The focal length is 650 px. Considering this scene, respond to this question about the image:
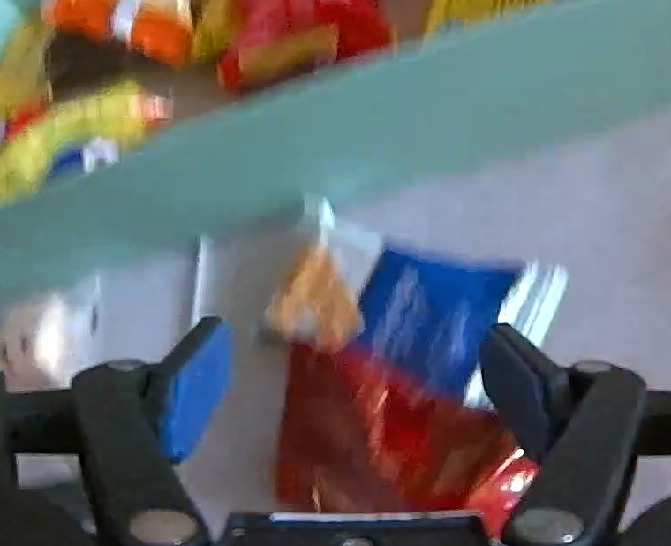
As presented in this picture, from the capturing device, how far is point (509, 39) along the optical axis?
17.7cm

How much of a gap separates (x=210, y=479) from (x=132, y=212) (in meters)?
0.10

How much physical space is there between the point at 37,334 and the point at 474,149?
0.19 m

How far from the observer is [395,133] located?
0.692 feet

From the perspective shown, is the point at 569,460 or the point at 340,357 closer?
the point at 569,460

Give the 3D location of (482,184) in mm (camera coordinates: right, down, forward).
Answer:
(51, -30, 223)

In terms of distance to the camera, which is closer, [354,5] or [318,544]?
[318,544]

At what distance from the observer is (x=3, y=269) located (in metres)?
0.28

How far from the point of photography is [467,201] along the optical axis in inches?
8.76

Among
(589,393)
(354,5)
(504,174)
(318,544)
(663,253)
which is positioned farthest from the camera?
(354,5)

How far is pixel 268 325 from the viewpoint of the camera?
0.22m

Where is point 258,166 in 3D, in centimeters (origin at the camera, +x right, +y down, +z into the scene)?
(-2.6, -3.6, 22.2)

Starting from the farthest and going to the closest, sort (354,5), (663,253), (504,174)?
(354,5)
(504,174)
(663,253)

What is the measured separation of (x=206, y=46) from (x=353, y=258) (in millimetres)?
154

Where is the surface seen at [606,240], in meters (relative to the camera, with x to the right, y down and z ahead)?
(0.085, -0.008, 0.194)

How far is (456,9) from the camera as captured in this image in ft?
0.77

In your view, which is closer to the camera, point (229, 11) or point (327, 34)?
point (327, 34)

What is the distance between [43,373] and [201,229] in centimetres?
9.1

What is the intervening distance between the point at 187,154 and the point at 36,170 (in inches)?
3.47

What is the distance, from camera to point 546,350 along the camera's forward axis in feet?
0.61

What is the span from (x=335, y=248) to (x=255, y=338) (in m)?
0.04

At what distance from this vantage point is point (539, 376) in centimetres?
9.7

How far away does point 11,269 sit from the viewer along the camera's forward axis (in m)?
0.28
